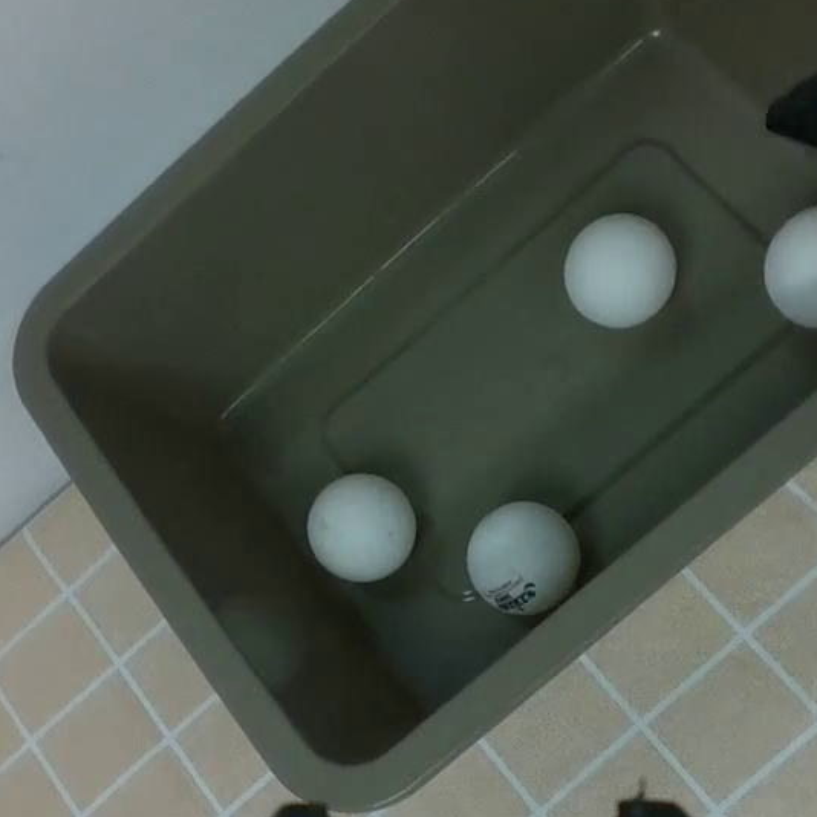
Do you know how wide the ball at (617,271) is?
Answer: 4.0 centimetres wide.
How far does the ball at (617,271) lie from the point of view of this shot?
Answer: It's roughly 49.0 centimetres from the lens.
